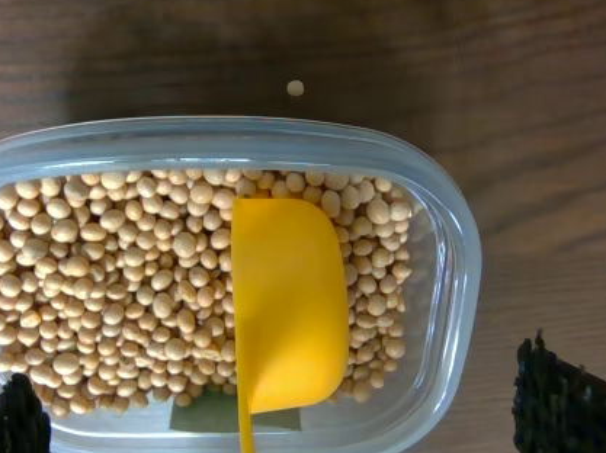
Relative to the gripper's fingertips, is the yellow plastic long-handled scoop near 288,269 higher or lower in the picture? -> Higher.
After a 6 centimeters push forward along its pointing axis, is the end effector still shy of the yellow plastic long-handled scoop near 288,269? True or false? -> False.
